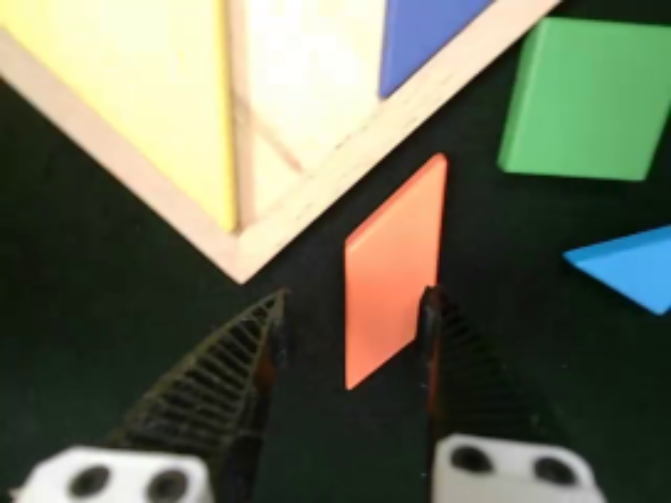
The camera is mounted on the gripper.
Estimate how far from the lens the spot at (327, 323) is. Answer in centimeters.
14.6 centimeters from the camera.
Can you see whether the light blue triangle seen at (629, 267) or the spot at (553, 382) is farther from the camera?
The spot at (553, 382), it's more distant.
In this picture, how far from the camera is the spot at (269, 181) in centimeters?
Roughly 12.6 centimeters.
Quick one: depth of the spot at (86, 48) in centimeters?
It's roughly 11.2 centimeters from the lens.
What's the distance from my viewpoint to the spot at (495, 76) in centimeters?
I'd estimate 11.9 centimeters.
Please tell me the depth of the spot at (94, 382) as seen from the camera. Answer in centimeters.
The camera is 15.4 centimeters from the spot at (94, 382).
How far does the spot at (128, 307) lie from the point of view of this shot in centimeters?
That's 14.3 centimeters.
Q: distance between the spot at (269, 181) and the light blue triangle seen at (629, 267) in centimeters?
approx 10.1 centimeters
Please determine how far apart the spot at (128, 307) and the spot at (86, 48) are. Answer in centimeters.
Best guess: 7.2 centimeters.
